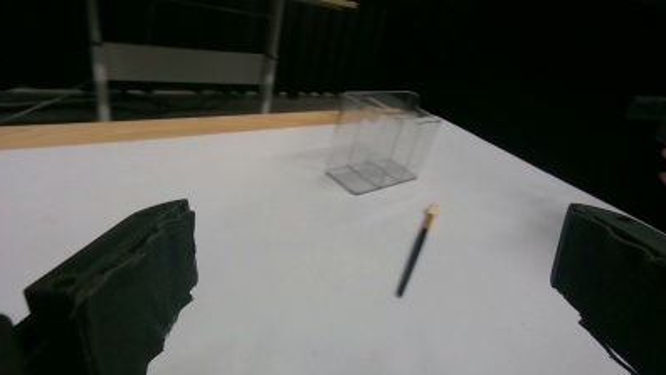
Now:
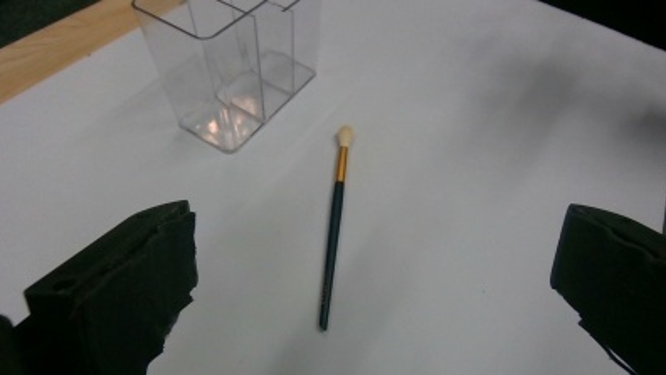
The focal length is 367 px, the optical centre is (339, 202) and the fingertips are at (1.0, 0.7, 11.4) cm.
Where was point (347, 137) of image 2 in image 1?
[433, 210]
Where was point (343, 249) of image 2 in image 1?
[420, 265]
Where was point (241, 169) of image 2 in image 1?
[359, 204]
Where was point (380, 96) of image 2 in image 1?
[459, 202]
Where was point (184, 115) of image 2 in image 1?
[332, 168]
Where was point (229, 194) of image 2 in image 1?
[348, 213]
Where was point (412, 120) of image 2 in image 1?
[480, 220]
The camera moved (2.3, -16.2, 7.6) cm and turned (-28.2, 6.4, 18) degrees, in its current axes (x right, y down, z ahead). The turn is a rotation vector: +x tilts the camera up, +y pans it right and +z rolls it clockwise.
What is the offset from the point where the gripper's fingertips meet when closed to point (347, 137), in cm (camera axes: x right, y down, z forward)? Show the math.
Same point in image 1: (433, 210)
Lens distortion: small
With the camera's turn undone = (433, 210) rotated by (28.2, -6.4, -18) degrees = (367, -8)
Disparity in y = -8 - 137 = -145 px
Pixels from centre = -8 - 202 = -210 px
Depth = (focal length * move down - pixels from centre * move ahead) / disparity = (367 * (-16.2) - (-210) * 7.6) / (-145) = (-5945.4 - (-1596)) / (-145) = -4349.4 / (-145) = 30.0 cm
Right of the camera = (x - centre x) * depth / focal length = (347 - 339) * 30.0 / 367 = 0.7 cm
Down from the camera = (y - centre y) * depth / focal length = (137 - 202) * 30.0 / 367 = -5.3 cm
From the fingertips = (right, down, depth) - fingertips = (0.7, -5.3, 30.0) - (1.0, 0.7, 11.4) = (-0.3, -6.0, 18.6) cm
Between the fingers? no
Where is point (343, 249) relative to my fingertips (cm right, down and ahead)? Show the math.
Same point in image 1: (420, 265)
Lens distortion: small
With the camera's turn undone = (420, 265) rotated by (28.2, -6.4, -18) degrees = (367, 60)
Disparity in y = 60 - 249 = -189 px
Pixels from centre = 60 - 202 = -142 px
Depth = (focal length * move down - pixels from centre * move ahead) / disparity = (367 * (-16.2) - (-142) * 7.6) / (-189) = (-5945.4 - (-1079.2)) / (-189) = -4866.2 / (-189) = 25.7 cm
Right of the camera = (x - centre x) * depth / focal length = (343 - 339) * 25.7 / 367 = 0.3 cm
Down from the camera = (y - centre y) * depth / focal length = (249 - 202) * 25.7 / 367 = 3.3 cm
From the fingertips = (right, down, depth) - fingertips = (0.3, 3.3, 25.7) - (1.0, 0.7, 11.4) = (-0.7, 2.6, 14.3) cm
Between the fingers? no
